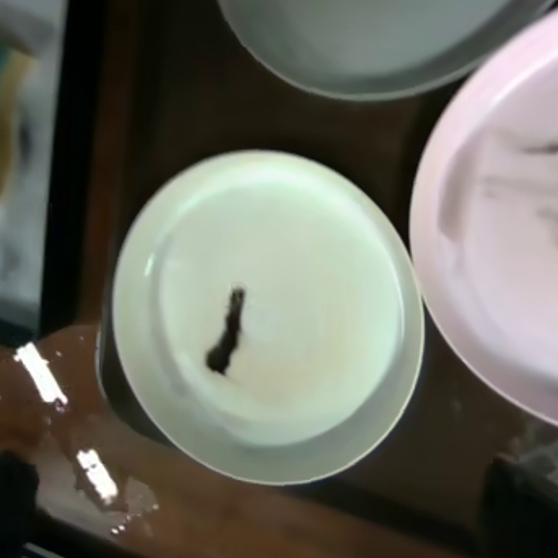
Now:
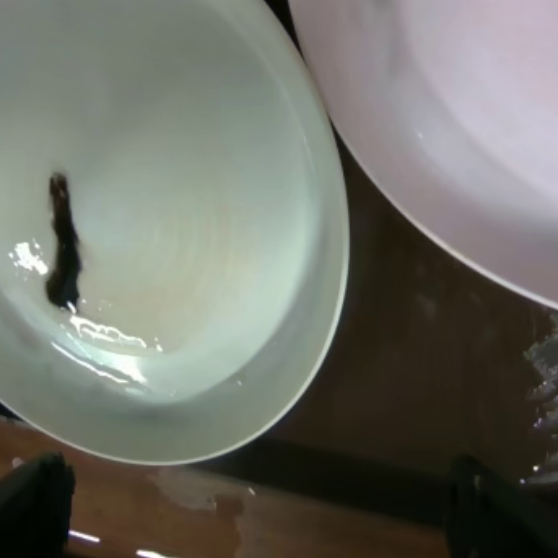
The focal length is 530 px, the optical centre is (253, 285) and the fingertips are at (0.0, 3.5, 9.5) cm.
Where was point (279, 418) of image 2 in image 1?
[351, 464]
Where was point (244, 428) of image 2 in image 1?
[327, 467]
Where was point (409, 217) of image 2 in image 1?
[457, 352]
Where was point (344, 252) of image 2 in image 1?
[417, 366]
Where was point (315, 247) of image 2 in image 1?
[395, 362]
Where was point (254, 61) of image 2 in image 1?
[379, 252]
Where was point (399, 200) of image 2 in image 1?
[452, 343]
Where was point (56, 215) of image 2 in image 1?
[230, 312]
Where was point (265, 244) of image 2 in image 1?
[363, 355]
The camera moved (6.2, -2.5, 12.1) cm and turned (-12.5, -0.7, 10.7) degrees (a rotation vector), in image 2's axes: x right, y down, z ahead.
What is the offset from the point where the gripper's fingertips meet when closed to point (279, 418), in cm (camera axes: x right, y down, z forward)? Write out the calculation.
Same point in image 1: (351, 464)
Lens distortion: small
Corrected for the turn = (351, 464) rotated by (12.5, 0.7, -10.7) degrees = (373, 323)
Disparity in y = 323 - 418 = -95 px
Pixels from centre = 323 - 285 = 38 px
Depth = (focal length * move down - pixels from centre * move ahead) / disparity = (530 * (-2.5) - 38 * 12.1) / (-95) = (-1325 - 459.8) / (-95) = -1784.8 / (-95) = 18.8 cm
Right of the camera = (x - centre x) * depth / focal length = (279 - 253) * 18.8 / 530 = 0.9 cm
Down from the camera = (y - centre y) * depth / focal length = (418 - 285) * 18.8 / 530 = 4.7 cm
From the fingertips = (right, down, depth) - fingertips = (0.9, 4.7, 18.8) - (0.0, 3.5, 9.5) = (0.9, 1.2, 9.3) cm
Between the fingers? no
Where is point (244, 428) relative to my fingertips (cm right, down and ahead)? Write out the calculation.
Same point in image 1: (327, 467)
Lens distortion: small
Corrected for the turn = (327, 467) rotated by (12.5, 0.7, -10.7) degrees = (351, 329)
Disparity in x = 351 - 244 = 107 px
Pixels from centre = 351 - 253 = 98 px
Depth = (focal length * move right - pixels from centre * move ahead) / disparity = (530 * 6.2 - 98 * 12.1) / 107 = (3286 - 1185.8) / 107 = 2100.2 / 107 = 19.6 cm
Right of the camera = (x - centre x) * depth / focal length = (244 - 253) * 19.6 / 530 = -0.3 cm
Down from the camera = (y - centre y) * depth / focal length = (428 - 285) * 19.6 / 530 = 5.3 cm
From the fingertips = (right, down, depth) - fingertips = (-0.3, 5.3, 19.6) - (0.0, 3.5, 9.5) = (-0.3, 1.8, 10.1) cm
Between the fingers? no
